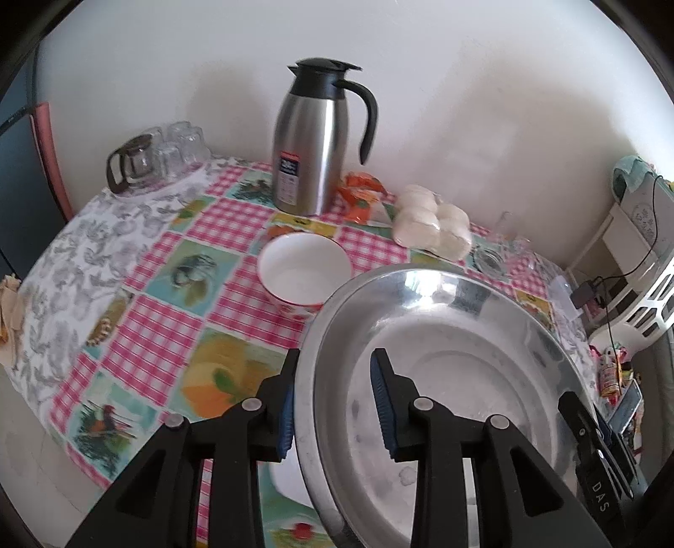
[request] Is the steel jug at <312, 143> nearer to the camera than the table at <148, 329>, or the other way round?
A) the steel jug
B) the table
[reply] B
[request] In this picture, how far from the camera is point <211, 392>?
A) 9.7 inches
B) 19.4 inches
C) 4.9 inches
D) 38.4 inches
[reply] A
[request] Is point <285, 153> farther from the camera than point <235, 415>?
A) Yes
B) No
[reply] A
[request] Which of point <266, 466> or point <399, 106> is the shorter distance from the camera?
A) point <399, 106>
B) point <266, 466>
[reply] B
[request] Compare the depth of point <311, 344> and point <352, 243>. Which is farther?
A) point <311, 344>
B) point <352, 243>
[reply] B
